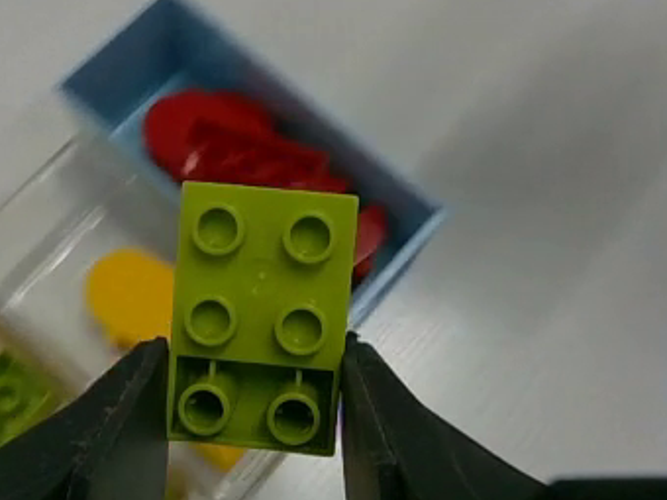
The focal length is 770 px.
Query: Does the spot at pixel (448, 322) appear closer to the camera than the spot at pixel (197, 432) in this picture? (Y/N)
Result: N
Query: What is the depth value of the spot at pixel (203, 359) (metres)?
Result: Approx. 0.134 m
Query: Say which is nearer to the lens: the spot at pixel (556, 316) or the spot at pixel (257, 326).
Result: The spot at pixel (257, 326)
Query: Depth to the spot at pixel (487, 299), please. Report lengths in metres.
Result: Approx. 0.401 m
Query: Estimate how far from the lens the spot at pixel (22, 334) is. Report lengths in metres.
Result: Approx. 0.375 m
